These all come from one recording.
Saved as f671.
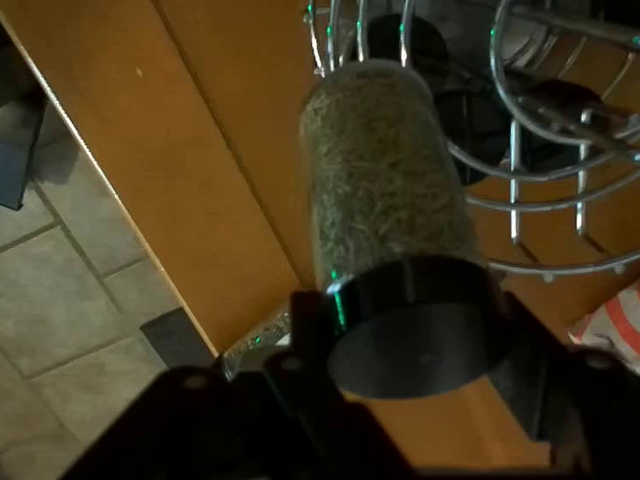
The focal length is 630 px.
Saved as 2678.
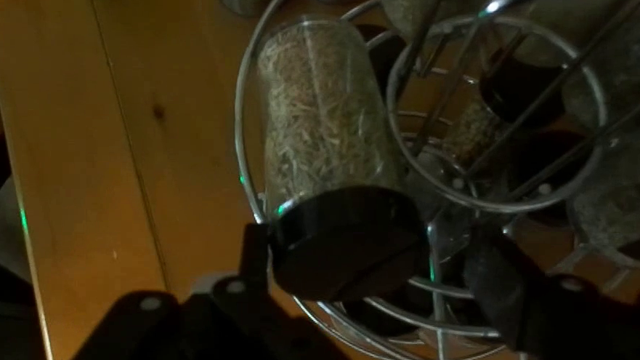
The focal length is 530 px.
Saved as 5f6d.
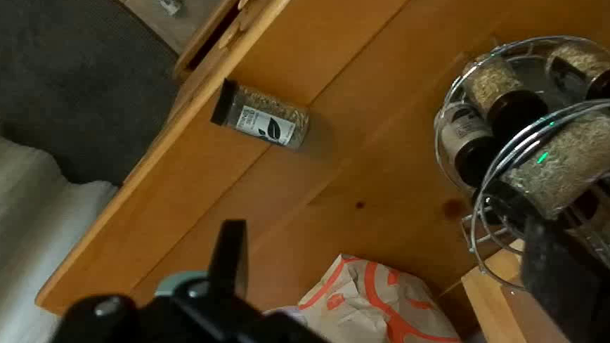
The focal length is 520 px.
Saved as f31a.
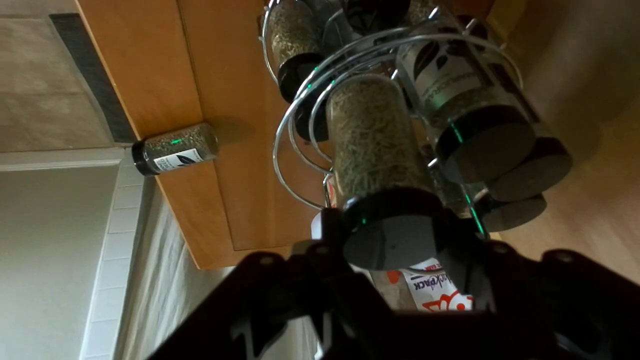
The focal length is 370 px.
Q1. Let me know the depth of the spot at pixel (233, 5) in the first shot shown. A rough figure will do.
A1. 364mm.

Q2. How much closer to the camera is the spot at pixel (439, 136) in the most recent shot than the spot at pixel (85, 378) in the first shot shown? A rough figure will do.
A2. 1382mm.

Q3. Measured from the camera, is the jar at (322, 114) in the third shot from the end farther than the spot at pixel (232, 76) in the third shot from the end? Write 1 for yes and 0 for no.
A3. 0

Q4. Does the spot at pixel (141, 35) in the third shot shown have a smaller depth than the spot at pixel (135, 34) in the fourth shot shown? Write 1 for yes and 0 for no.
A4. 0

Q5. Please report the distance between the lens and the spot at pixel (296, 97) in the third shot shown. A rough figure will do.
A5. 516mm.

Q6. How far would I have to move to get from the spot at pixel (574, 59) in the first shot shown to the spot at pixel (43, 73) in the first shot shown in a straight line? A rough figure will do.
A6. 314mm.

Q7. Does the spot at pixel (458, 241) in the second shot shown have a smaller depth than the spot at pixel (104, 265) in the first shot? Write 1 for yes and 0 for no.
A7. 1

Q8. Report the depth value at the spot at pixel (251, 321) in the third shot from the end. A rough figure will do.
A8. 104mm.

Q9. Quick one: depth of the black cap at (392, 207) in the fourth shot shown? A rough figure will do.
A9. 146mm.

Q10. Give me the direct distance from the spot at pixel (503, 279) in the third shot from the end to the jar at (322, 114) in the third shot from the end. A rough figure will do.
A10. 67mm.

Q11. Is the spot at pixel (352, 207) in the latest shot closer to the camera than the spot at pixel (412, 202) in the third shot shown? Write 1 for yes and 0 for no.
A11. 1

